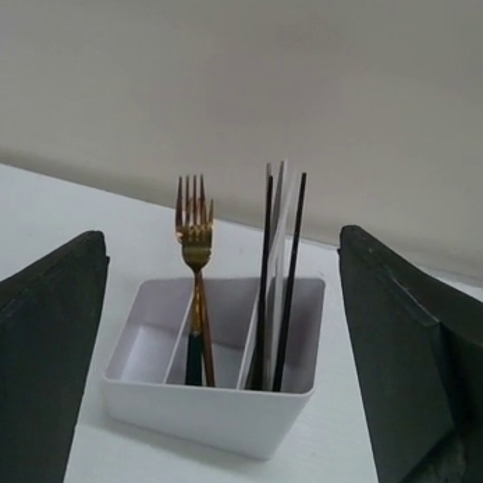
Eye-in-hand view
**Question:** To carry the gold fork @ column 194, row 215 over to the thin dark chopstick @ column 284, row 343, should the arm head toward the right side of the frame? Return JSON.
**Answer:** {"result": "yes"}

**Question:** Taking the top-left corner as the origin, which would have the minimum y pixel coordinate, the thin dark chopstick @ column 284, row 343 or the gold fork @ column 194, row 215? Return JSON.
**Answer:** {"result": "the gold fork"}

